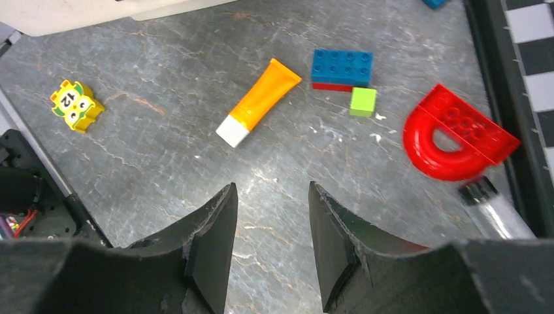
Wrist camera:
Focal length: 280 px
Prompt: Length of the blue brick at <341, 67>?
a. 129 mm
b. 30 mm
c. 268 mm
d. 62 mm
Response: d. 62 mm

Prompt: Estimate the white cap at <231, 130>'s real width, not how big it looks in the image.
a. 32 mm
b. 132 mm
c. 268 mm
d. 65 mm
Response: a. 32 mm

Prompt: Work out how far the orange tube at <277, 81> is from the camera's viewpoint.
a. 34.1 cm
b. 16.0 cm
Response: a. 34.1 cm

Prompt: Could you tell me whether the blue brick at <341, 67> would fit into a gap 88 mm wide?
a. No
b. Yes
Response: b. Yes

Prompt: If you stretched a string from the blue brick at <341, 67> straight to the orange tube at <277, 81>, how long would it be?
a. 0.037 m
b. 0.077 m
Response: b. 0.077 m

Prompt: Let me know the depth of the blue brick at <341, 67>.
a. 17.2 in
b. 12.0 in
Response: b. 12.0 in

